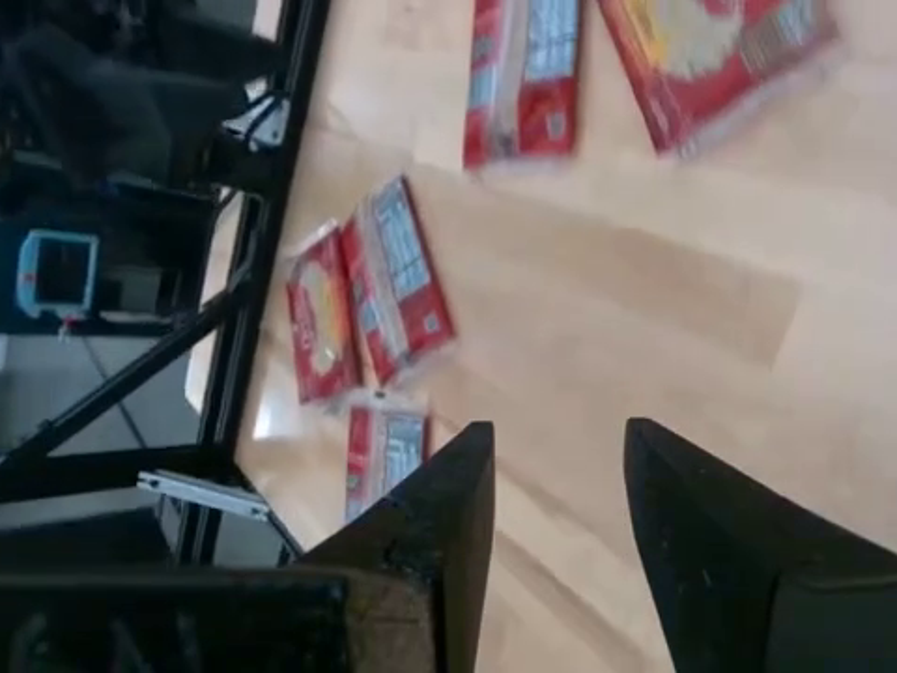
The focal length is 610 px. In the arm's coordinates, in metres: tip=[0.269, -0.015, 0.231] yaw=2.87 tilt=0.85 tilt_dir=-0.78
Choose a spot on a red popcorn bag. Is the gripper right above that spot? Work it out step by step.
Red popcorn bag: at (522, 109)
Spot straight below the gripper: (886, 391)
Error right in the picture ≈ -0.214 m
Error up in the picture ≈ 0.185 m
Picture right, in the arm's axes = (cos(yaw), sin(yaw)) = (cos(2.87), sin(2.87)) = (-0.963, 0.268)
Picture up, in the arm's axes = (-sin(yaw), cos(yaw)) = (-0.268, -0.963)
Move = error right × picture right + error up × picture up = -0.214 × (-0.963, 0.268) + 0.185 × (-0.268, -0.963) = (0.157, -0.236) m
Target = tip + move = (0.269, -0.015) + (0.157, -0.236) = (0.426, -0.251) m
Distance to move = √(0.157² + (-0.236)²) = 0.283 m
Lined up (within 0.02 m)? 0.283 ≥ 0.02, so no
